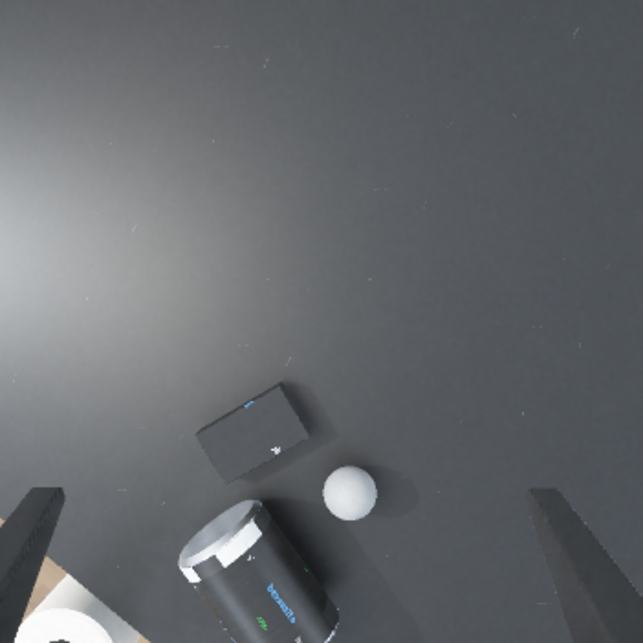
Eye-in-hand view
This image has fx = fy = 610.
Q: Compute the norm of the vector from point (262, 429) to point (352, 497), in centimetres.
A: 8.3 centimeters
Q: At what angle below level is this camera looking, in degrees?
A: 85 degrees
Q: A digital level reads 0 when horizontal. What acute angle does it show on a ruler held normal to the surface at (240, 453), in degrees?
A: 90 degrees
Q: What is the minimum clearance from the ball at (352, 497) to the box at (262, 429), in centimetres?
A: 3.2 centimeters
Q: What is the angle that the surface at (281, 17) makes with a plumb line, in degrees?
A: 90 degrees
